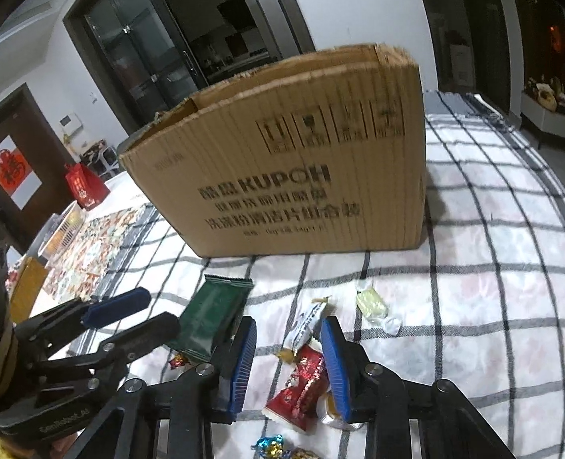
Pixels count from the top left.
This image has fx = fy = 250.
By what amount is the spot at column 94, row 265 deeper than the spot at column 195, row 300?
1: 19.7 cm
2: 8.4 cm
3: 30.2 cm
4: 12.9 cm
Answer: 1
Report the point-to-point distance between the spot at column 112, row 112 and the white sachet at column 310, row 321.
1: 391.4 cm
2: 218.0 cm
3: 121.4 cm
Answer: 2
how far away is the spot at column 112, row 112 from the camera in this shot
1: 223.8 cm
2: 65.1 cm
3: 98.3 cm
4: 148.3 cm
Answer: 4
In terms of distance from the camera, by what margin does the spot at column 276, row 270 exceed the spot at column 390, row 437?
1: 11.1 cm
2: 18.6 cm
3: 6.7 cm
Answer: 2
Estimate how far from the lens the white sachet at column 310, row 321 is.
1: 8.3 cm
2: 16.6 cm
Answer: 2
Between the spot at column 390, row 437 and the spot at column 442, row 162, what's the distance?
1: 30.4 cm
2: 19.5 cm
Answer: 1
